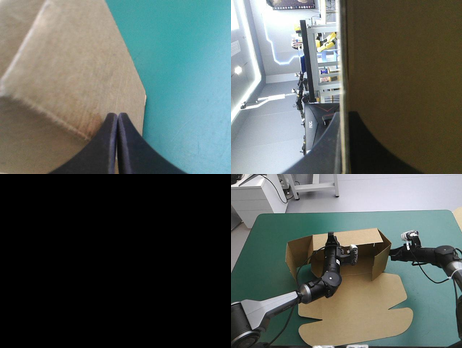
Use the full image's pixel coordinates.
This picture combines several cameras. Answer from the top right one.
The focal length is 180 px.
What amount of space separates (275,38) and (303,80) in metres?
3.42

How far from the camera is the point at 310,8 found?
5.26 m

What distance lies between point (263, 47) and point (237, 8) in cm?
111.1

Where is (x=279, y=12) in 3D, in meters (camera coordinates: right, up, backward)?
(-1.807, 1.806, -4.967)

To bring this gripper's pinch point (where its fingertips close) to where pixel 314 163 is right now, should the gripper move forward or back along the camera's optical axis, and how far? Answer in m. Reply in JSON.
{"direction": "back", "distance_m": 0.056}

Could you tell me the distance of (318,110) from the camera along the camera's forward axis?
1721 mm

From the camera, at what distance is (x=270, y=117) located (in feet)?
11.89

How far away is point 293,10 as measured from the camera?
16.698ft

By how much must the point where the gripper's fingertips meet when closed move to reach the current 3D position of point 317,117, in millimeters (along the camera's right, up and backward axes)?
(-258, -329, -1516)

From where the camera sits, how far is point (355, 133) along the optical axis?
8.8cm

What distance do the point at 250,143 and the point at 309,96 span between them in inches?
77.99

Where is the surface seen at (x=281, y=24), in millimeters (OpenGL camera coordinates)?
(-1777, 1504, -5017)

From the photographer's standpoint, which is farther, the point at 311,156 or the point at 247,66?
the point at 247,66

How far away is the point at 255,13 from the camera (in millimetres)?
4774

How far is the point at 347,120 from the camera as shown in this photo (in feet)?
0.34

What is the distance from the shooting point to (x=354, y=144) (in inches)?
3.13

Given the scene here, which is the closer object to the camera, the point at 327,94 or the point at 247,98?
the point at 327,94

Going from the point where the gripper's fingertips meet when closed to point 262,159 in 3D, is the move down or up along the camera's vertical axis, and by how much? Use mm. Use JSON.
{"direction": "down", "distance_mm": 1212}

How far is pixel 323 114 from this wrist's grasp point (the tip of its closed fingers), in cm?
160.1

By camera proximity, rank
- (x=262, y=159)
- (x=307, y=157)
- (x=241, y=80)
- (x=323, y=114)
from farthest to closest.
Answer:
(x=241, y=80) > (x=262, y=159) > (x=323, y=114) > (x=307, y=157)

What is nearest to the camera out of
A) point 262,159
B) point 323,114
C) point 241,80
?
point 323,114

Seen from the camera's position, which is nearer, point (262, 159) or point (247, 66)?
point (262, 159)

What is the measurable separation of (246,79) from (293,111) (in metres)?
1.40

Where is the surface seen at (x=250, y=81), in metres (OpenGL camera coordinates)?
(-2.265, -0.078, -4.323)

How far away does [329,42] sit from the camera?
3.09 m

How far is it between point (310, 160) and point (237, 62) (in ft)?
14.75

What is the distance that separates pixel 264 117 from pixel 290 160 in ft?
4.10
